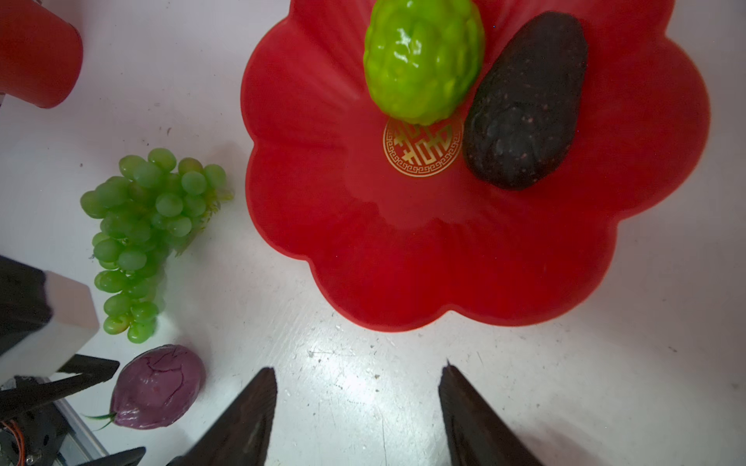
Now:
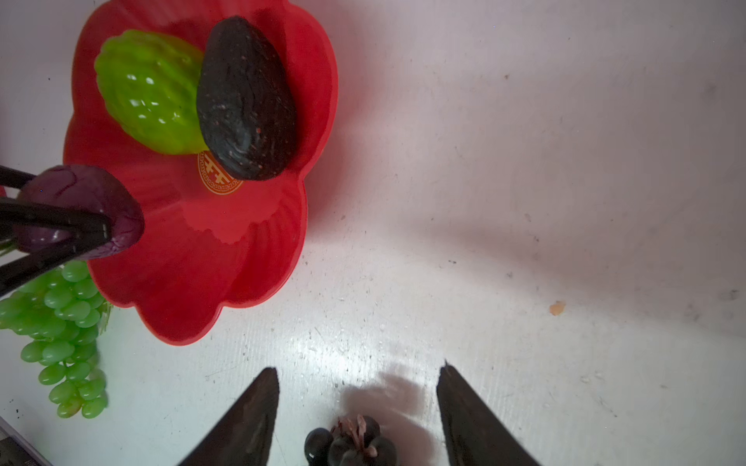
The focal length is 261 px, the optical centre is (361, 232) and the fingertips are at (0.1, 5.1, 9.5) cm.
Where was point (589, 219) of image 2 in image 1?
out of view
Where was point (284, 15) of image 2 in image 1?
[639, 47]
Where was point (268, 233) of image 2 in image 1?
[459, 237]
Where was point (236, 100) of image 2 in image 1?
[567, 108]
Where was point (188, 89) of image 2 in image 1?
[472, 63]
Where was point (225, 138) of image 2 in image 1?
[529, 139]
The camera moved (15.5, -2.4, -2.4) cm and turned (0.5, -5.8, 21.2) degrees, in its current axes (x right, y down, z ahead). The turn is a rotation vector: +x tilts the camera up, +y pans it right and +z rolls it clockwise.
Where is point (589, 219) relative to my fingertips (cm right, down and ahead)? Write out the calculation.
Same point in image 1: out of view, so can't triangulate
Estimated depth ≈ 13.5 cm
Right of the camera = (x - centre x) · depth / focal length = (589 - 361) · 13.5 / 261 = 11.8 cm
Down from the camera = (y - centre y) · depth / focal length = (219 - 232) · 13.5 / 261 = -0.7 cm
Offset = (right, down, depth) - fingertips = (11.8, -0.7, 13.5) - (0.1, 5.1, 9.5) = (11.7, -5.8, 4.0) cm
Between the fingers? no
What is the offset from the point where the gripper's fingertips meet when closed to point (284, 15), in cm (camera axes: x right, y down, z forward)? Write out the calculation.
Same point in image 1: (639, 47)
Lens distortion: small
Without the rotation = (639, 47) rotated by (-0.5, 5.8, -21.2) degrees = (600, -71)
Disparity in x = 600 - 284 = 316 px
Pixels from centre = 600 - 361 = 239 px
Depth = (focal length · move right - pixels from centre · move ahead) / disparity = (261 · 15.5 - 239 · (-2.4)) / 316 = (4045.5 - (-573.6)) / 316 = 4619.1 / 316 = 14.6 cm
Right of the camera ≈ -4.3 cm
Down from the camera ≈ -11.3 cm
Offset = (right, down, depth) - fingertips = (-4.3, -11.3, 14.6) - (0.1, 5.1, 9.5) = (-4.4, -16.4, 5.1) cm
Between the fingers? no
